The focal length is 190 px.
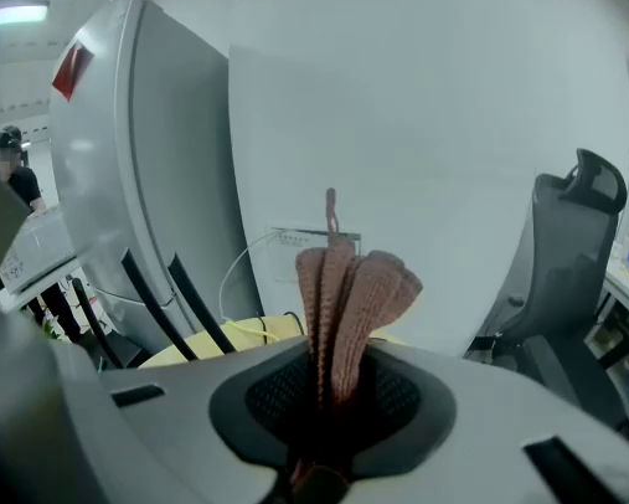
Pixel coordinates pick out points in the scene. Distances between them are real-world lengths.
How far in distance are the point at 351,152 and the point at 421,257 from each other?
0.353m

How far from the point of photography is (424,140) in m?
0.357

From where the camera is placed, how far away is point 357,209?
48.6 centimetres

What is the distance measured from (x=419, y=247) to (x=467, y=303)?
289mm

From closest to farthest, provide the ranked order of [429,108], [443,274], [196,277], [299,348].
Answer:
[299,348] < [429,108] < [443,274] < [196,277]

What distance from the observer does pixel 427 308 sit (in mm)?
557

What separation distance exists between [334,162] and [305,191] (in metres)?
0.115

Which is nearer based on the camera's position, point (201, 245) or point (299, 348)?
point (299, 348)

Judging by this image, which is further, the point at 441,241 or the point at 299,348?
the point at 441,241

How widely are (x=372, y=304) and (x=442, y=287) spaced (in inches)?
22.34

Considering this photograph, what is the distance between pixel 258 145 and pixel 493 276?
0.823 m

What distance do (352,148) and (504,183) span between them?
16.46 inches

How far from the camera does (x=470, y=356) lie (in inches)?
30.06

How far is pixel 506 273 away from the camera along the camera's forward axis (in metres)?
0.415

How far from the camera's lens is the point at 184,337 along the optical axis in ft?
1.617

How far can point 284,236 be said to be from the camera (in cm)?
58.9

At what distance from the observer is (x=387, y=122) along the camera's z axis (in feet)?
1.198

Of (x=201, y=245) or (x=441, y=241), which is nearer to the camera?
(x=441, y=241)

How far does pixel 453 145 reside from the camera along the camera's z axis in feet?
1.107

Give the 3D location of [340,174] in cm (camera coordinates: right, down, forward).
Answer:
(6.6, -20.2, 45.9)

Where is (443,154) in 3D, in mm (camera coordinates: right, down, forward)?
(309, -237, 355)

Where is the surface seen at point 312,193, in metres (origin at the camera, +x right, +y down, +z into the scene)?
(-0.009, -0.164, 0.505)

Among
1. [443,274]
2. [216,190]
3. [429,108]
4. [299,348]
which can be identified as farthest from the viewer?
[216,190]
